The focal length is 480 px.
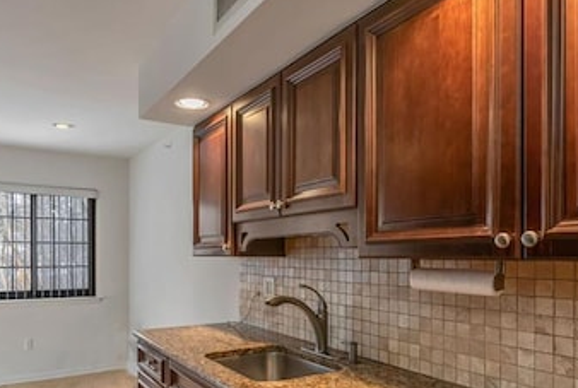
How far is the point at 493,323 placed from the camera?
1492 mm

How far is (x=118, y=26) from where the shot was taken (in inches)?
92.5

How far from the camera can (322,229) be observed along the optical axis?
1.75m

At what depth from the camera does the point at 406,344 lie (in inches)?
70.3

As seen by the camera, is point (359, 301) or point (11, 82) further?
point (11, 82)

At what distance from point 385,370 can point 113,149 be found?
4.06 metres

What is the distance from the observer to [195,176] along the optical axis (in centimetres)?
284

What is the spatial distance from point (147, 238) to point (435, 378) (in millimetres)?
3716

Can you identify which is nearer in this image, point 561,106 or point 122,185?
point 561,106

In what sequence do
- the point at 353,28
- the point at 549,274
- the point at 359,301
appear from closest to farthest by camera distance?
the point at 549,274, the point at 353,28, the point at 359,301

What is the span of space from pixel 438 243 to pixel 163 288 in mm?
3565

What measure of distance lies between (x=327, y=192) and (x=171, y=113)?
4.35 feet

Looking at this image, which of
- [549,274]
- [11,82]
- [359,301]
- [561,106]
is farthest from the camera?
[11,82]

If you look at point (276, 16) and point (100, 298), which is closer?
point (276, 16)

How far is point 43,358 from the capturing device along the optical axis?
4.80 m

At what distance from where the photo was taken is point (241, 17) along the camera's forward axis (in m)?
1.65

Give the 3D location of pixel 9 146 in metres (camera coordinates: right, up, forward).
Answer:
(-2.83, 0.47, 4.82)

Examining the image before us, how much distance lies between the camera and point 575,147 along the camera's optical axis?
995 millimetres

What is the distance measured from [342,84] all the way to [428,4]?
39 centimetres

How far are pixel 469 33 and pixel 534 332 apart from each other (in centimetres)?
86

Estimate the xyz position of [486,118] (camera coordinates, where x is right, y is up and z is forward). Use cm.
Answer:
(46, 17, 116)

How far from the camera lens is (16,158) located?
16.0 ft

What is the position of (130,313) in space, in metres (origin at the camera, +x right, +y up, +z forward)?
(-1.80, -1.37, 5.26)
